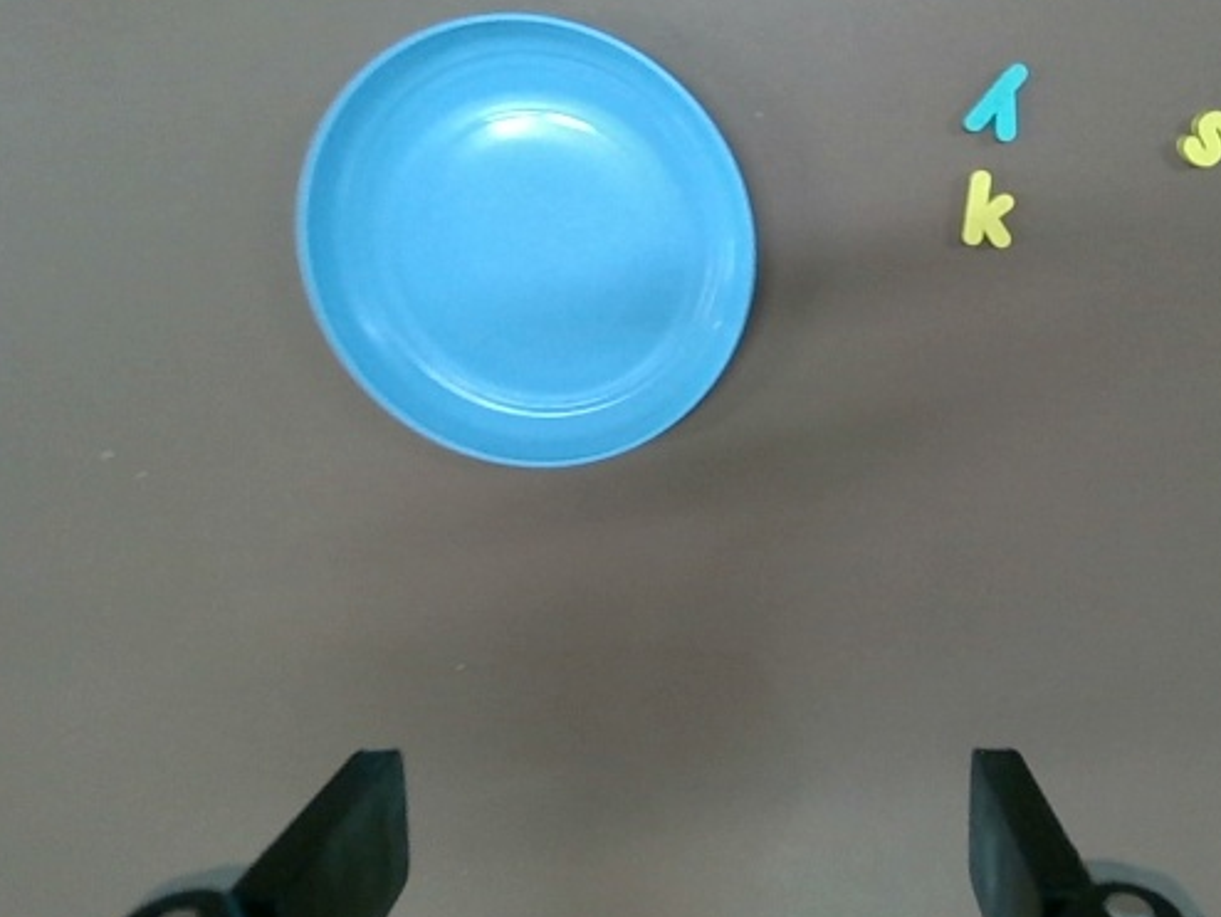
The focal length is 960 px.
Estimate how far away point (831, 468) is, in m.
0.48
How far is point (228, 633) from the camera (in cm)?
49.8
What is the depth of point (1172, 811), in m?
0.55
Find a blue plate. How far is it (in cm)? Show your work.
Location: (527, 231)
Edges: (300, 240), (752, 240)
Size in the image = 752 - 300 = 452 px
Physical size ~ 19.6 cm
Distance from the camera = focal length * physical size / size in the image = 960 * 19.6 / 452 = 41.6 cm
